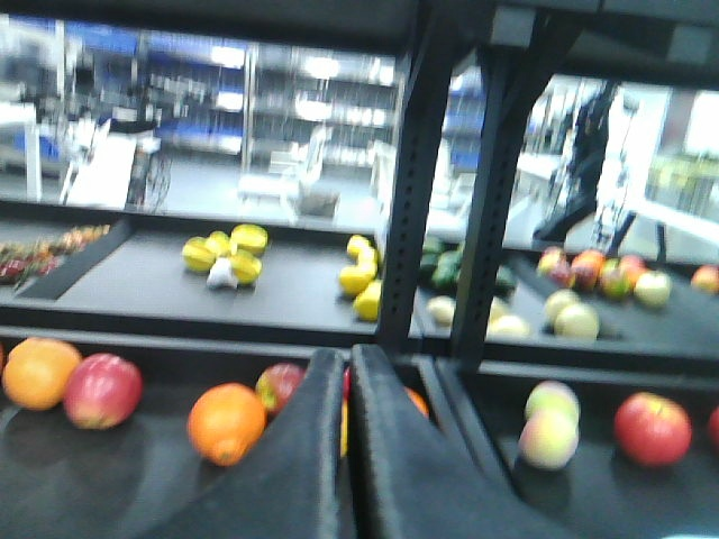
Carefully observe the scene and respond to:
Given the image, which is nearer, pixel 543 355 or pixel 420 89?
pixel 420 89

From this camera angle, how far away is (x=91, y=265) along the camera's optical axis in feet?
4.257

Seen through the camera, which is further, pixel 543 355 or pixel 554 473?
pixel 543 355

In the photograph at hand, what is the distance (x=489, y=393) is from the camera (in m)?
0.885

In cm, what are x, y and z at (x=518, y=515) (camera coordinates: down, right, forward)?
(2.9, 1.8, 6.0)

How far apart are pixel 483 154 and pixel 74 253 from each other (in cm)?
92.3

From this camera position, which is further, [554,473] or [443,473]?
[554,473]

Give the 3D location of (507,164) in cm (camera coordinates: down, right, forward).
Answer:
(-11.9, 23.2, 81.8)

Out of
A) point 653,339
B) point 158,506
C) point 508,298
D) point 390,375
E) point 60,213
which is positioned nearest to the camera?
point 390,375

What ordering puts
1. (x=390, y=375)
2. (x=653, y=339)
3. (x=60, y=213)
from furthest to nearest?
1. (x=60, y=213)
2. (x=653, y=339)
3. (x=390, y=375)

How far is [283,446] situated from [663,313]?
157.9 centimetres

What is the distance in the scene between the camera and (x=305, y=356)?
861mm

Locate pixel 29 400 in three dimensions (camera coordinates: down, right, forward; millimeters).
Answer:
(202, -417, 735)

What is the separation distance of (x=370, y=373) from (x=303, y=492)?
0.125 feet

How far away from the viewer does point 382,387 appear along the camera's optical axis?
0.094 metres

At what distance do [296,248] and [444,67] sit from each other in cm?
95.3

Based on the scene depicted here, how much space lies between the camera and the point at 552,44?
26.40 inches

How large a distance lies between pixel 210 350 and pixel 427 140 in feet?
1.480

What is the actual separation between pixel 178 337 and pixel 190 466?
29.5 centimetres

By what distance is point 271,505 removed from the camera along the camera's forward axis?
0.061 meters

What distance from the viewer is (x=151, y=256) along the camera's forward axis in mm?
1416

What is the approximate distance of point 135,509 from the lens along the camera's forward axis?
615 millimetres

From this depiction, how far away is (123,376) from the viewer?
0.730 metres
